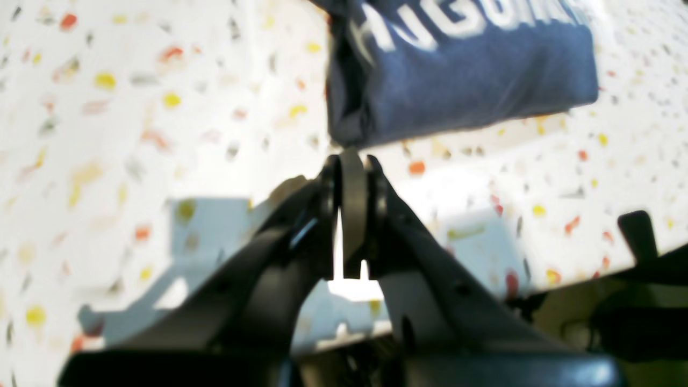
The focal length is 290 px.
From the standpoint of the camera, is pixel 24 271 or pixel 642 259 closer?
pixel 24 271

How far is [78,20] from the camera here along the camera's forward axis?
0.171 meters

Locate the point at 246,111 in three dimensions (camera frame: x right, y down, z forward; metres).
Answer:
(-0.063, -0.052, 0.177)

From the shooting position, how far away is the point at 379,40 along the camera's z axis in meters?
0.169

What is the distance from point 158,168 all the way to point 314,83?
10.5 cm

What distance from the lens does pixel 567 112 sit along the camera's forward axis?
0.226 metres

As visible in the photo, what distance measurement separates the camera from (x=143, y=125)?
166 millimetres

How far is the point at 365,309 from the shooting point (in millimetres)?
173

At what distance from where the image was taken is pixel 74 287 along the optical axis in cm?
14.7

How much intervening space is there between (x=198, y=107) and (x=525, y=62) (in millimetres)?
211

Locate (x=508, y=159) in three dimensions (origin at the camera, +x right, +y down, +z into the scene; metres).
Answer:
(0.112, -0.026, 0.205)

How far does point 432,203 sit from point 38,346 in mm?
222

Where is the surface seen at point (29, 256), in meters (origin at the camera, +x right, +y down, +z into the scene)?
(-0.163, 0.030, 0.145)

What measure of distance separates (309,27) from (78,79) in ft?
0.459

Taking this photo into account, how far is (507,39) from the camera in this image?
7.39 inches

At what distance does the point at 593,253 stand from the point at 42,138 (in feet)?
1.149

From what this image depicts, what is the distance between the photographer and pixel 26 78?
16.0 cm

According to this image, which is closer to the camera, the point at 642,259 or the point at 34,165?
the point at 34,165

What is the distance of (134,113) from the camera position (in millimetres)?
166
